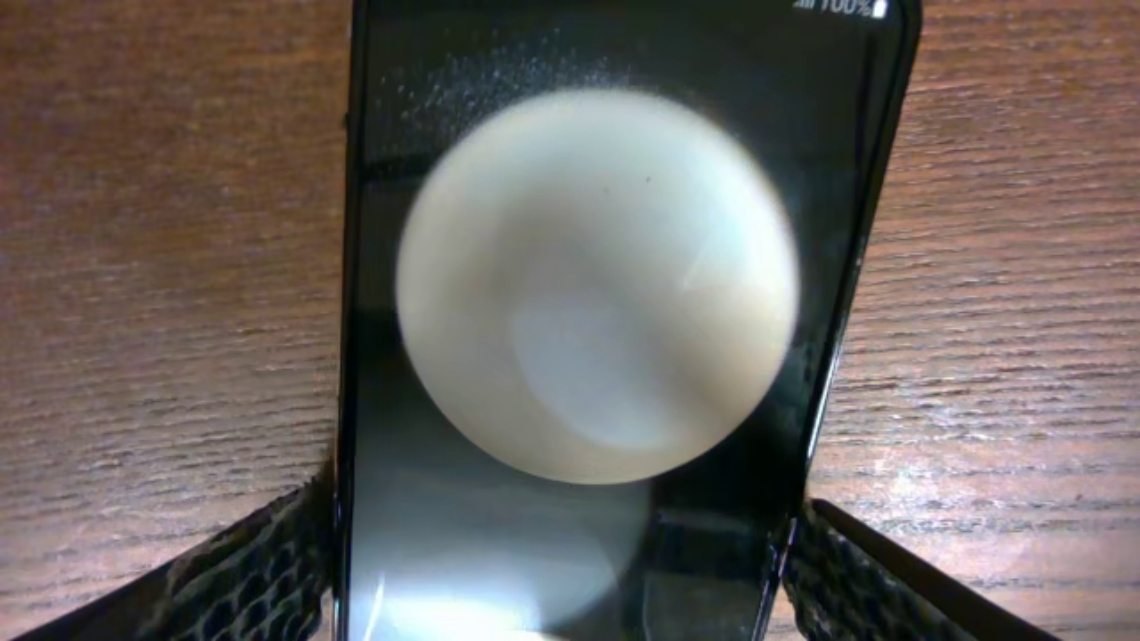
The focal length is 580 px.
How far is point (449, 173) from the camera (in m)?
0.083
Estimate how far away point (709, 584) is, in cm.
9.7
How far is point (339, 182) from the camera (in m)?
0.085
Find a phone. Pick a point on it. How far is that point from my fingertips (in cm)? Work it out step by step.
Where the fingertips would meet: pixel (565, 526), depth ≈ 9.5 cm
Phone: pixel (492, 552), depth ≈ 9.6 cm
Forward = object depth - fingertip depth = 9.6 - 9.5 = 0.1 cm
Right of the fingertips ≈ -1.2 cm
Down from the fingertips ≈ 0.5 cm
Total distance = sqrt(forward^2 + right^2 + down^2) = sqrt(0.1^2 + (-1.2)^2 + 0.5^2) = 1.3 cm
